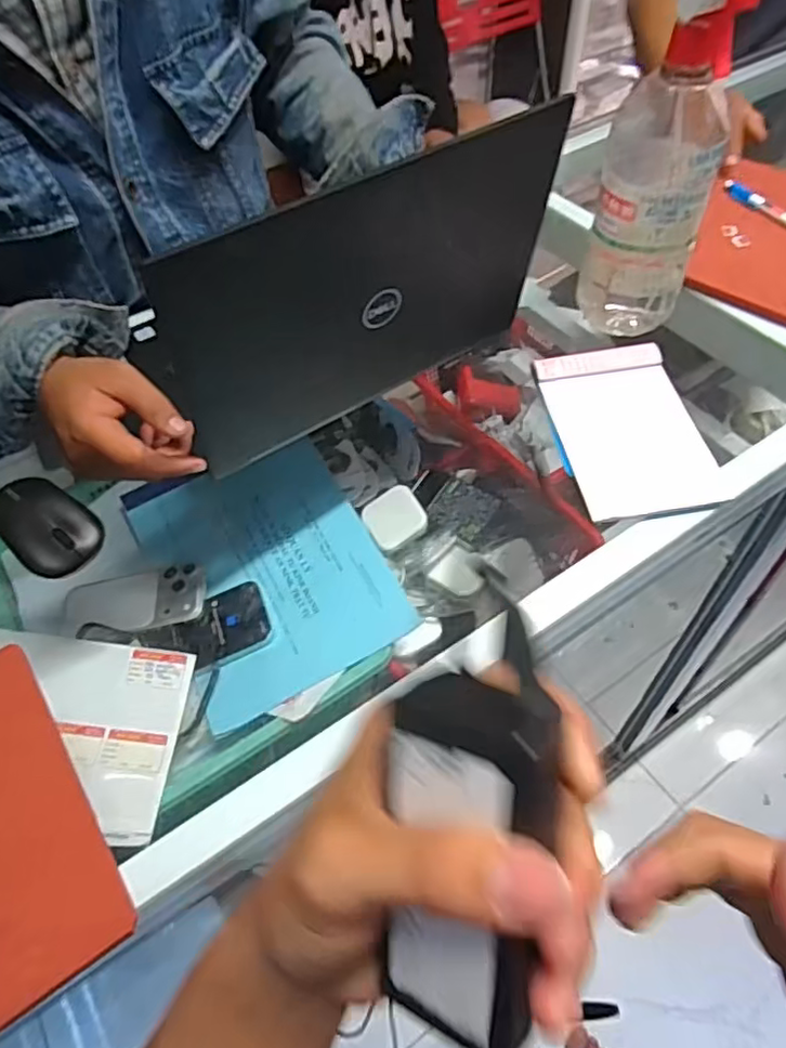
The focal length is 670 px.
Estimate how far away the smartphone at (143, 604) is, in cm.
67.6
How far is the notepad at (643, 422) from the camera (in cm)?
53.9
